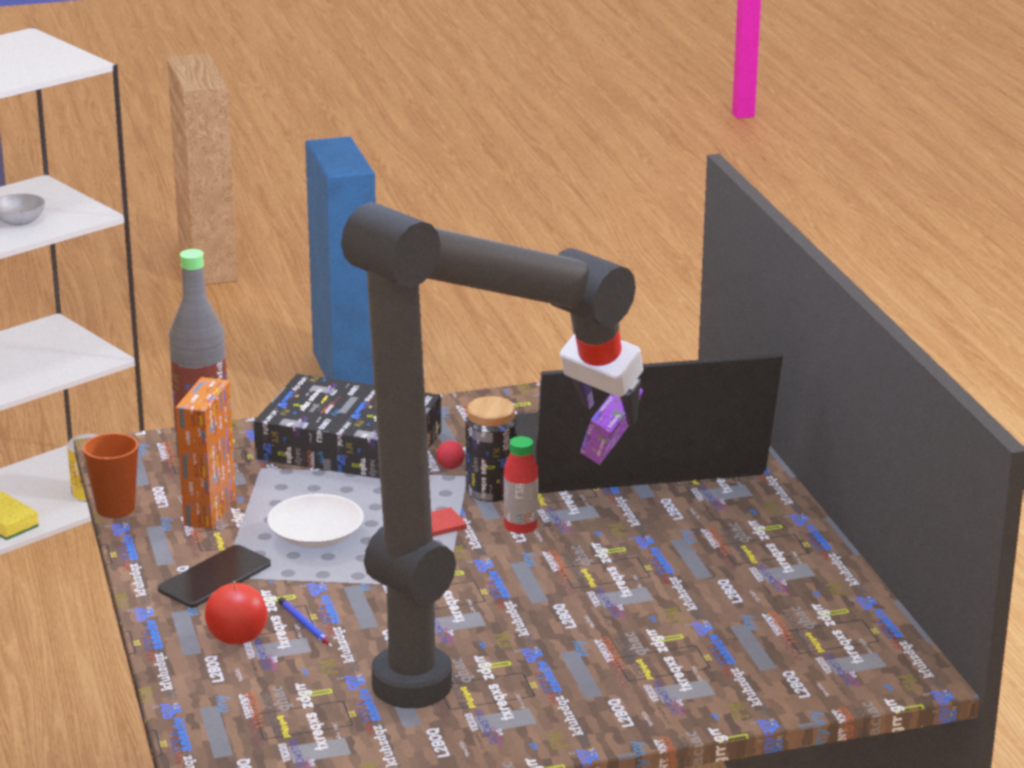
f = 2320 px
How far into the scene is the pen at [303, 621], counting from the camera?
284 cm
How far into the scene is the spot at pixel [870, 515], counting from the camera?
296 cm
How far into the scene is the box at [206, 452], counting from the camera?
301 cm
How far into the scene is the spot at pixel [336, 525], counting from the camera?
306 cm
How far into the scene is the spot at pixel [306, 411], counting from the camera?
323 cm
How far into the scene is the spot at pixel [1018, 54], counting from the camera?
682 cm
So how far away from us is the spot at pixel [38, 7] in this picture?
719 cm
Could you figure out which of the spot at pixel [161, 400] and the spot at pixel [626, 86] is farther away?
the spot at pixel [626, 86]
